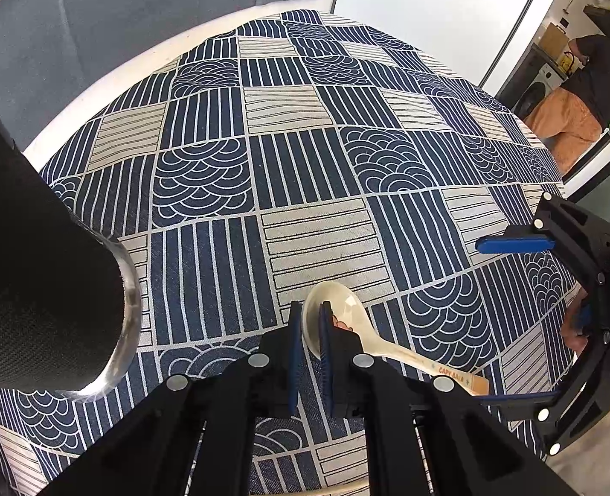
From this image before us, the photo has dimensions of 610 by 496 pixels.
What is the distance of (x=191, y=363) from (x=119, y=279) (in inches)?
2.51

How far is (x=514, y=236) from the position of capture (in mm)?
128

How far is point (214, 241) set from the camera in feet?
0.511

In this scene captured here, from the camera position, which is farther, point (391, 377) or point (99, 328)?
point (99, 328)

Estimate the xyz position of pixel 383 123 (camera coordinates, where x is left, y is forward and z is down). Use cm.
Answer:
(-7.6, 22.8, -12.1)

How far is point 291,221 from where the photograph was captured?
169mm

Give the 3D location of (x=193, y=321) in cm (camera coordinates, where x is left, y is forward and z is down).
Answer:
(6.3, 13.5, 4.1)

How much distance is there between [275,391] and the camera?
0.233 ft

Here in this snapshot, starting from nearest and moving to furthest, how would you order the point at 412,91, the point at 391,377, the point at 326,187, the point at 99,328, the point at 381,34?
the point at 391,377 → the point at 99,328 → the point at 326,187 → the point at 412,91 → the point at 381,34

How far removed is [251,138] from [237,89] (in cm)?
7.5

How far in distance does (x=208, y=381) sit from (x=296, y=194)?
5.30 inches

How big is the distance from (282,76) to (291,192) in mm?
160

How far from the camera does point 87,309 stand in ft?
0.289

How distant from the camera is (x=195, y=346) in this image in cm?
13.0

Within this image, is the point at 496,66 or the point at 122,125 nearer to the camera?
the point at 122,125

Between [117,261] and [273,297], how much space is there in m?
0.100

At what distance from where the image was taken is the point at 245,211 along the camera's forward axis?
0.551 ft

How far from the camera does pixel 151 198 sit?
0.525 ft

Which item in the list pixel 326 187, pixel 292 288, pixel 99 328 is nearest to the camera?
pixel 99 328

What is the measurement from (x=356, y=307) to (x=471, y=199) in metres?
0.160

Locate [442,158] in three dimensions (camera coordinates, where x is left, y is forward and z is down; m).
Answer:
(-0.133, 0.219, -0.086)

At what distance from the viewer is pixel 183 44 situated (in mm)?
254

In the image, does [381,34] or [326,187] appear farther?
[381,34]
